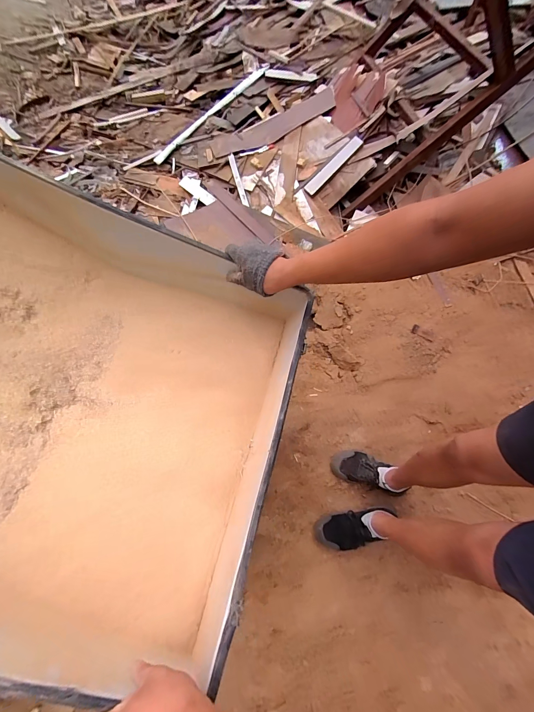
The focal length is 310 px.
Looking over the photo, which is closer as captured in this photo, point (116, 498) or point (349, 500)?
point (116, 498)

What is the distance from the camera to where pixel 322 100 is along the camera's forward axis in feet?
5.21

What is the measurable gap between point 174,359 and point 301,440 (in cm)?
62.2

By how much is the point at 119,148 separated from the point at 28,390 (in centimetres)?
164.9

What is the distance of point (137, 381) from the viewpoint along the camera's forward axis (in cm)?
61.4

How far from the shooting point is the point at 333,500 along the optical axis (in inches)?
40.34

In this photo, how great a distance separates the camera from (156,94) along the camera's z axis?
6.123ft

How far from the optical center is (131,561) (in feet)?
1.65

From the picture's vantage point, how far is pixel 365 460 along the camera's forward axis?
1.05 metres

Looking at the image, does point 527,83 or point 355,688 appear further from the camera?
point 527,83

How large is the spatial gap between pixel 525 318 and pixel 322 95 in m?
1.49

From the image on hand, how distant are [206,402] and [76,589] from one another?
35.0 cm

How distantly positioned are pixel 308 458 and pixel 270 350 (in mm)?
551

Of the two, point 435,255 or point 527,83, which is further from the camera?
point 527,83

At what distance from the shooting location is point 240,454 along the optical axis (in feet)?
1.98

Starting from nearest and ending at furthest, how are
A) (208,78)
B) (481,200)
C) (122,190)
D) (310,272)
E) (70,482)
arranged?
(481,200), (310,272), (70,482), (122,190), (208,78)

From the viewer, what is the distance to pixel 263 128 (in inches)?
63.61

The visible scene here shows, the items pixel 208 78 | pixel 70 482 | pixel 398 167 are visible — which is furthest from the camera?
pixel 208 78

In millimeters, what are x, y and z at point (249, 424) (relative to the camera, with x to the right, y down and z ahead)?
(-35, 141, 627)

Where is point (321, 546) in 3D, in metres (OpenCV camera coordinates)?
(0.172, 0.606, 0.971)

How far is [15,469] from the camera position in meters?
0.54

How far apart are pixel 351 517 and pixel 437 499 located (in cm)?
34.5

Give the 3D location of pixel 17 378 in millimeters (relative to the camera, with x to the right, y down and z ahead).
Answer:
(-470, 43, 577)
